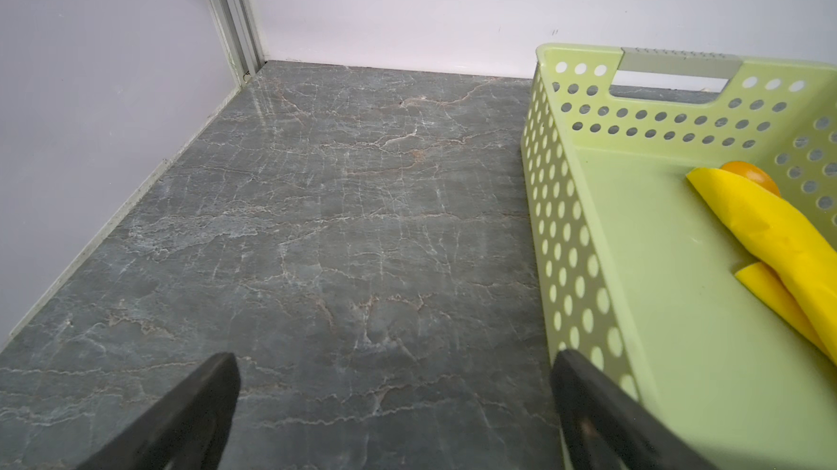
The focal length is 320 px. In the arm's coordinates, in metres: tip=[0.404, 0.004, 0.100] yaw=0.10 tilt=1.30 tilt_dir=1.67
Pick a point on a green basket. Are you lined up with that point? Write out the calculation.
Green basket: at (646, 302)
Where the gripper would land if lowered vertically: (387, 446)
Gap right in the image ~ 0.156 m
Gap up in the image ~ 0.062 m
Image right, in the arm's axes = (cos(yaw), sin(yaw)) = (cos(0.10), sin(0.10)) = (0.995, 0.100)
Image up, in the arm's axes = (-sin(yaw), cos(yaw)) = (-0.100, 0.995)
Move = gap right * image right + gap up * image up = 0.156 * (0.995, 0.100) + 0.062 * (-0.100, 0.995) = (0.149, 0.077) m
Target = tip + move = (0.404, 0.004) + (0.149, 0.077) = (0.553, 0.081) m
Length of the move = sqrt(0.149**2 + 0.077**2) = 0.168 m
Lined up (within 0.02 m)? 0.168 >= 0.02, so no
